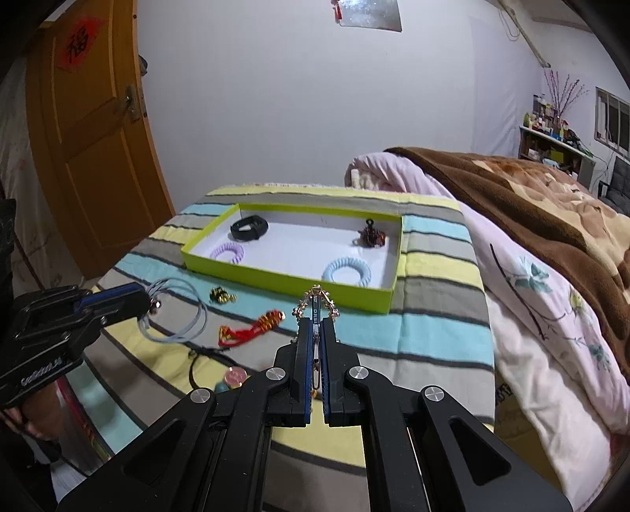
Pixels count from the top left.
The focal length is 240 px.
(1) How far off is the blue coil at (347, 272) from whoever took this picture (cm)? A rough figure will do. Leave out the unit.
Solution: 28
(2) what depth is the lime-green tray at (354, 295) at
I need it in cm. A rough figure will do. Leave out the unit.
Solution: 23
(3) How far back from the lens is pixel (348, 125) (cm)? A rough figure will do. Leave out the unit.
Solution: 122
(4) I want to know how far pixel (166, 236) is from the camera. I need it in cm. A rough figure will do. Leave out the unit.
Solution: 41
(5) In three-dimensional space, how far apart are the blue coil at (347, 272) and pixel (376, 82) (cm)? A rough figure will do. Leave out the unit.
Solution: 135
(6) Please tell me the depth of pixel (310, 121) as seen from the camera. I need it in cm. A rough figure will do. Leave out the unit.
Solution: 118
